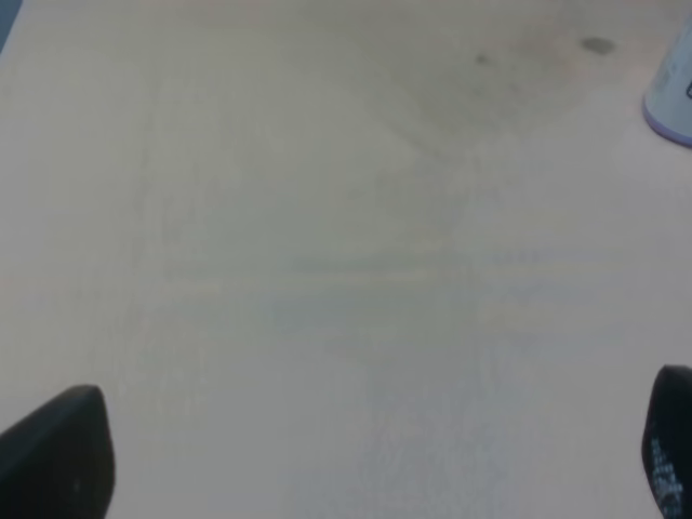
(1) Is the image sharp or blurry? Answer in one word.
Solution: Blurry
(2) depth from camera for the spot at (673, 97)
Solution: That's 43.4 centimeters.
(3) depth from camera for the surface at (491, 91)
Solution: Somewhere near 47.5 centimeters.
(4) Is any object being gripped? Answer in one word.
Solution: No
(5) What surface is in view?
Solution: It is a plain, pale grey or off-white surface with a few dark marks.
